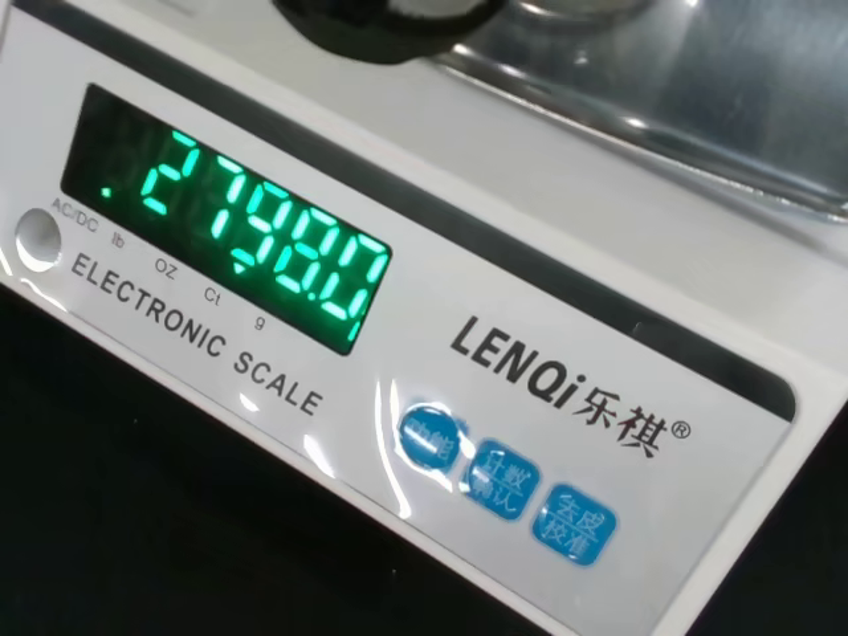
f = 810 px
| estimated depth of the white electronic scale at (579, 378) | 149 millimeters |
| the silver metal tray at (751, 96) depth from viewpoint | 135 millimeters |
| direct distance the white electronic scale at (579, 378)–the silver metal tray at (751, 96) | 56 millimeters |
